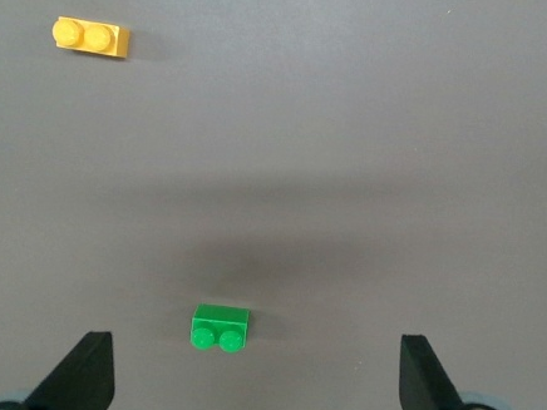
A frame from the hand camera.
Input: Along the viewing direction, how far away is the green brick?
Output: 22.0 in
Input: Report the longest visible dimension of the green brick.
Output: 2.4 in
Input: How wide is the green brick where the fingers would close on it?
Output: 1.7 in
